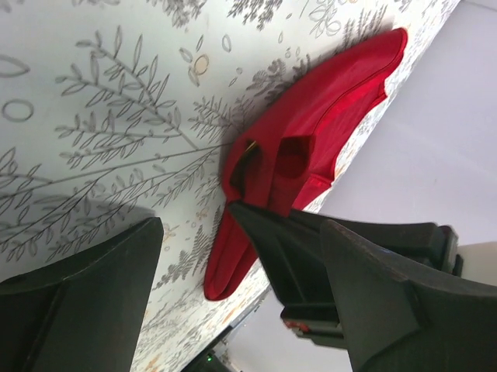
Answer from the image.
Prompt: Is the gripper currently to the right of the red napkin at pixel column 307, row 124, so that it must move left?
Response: no

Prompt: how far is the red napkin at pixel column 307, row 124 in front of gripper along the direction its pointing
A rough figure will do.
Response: 6 cm

